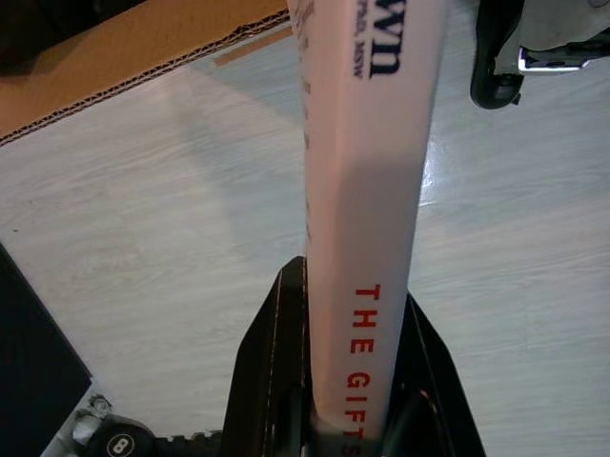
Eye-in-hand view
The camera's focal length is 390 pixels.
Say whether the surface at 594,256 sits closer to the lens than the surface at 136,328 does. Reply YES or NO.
YES

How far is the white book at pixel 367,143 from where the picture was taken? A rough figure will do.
0.05 m

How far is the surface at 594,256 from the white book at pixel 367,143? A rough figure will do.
0.72 m

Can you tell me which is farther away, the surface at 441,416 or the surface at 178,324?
the surface at 178,324

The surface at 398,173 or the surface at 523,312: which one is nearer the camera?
the surface at 398,173

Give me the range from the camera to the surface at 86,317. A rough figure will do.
0.80 m

